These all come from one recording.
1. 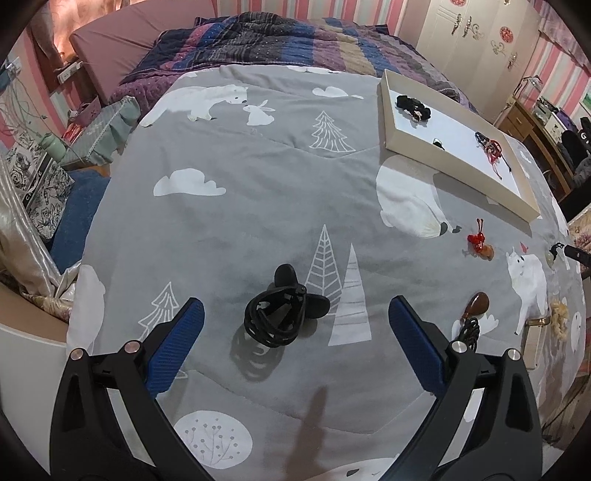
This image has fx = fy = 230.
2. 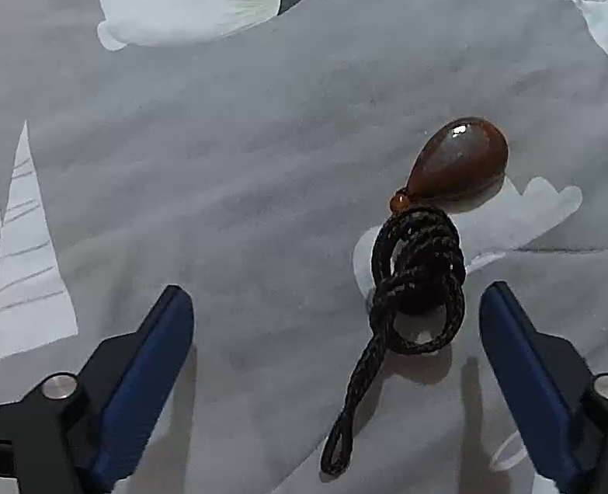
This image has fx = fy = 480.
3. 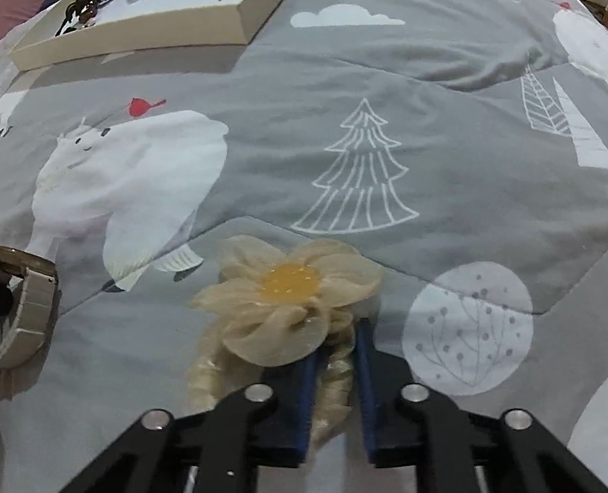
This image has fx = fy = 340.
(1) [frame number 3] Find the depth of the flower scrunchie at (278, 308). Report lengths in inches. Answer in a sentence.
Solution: It's 4.2in away.
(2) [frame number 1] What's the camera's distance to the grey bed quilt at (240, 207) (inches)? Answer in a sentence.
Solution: I'd say 7.7in.
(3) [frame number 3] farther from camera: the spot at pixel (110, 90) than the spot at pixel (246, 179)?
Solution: yes
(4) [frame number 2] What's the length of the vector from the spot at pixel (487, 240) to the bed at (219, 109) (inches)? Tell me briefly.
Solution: Best guess: 3.8in.
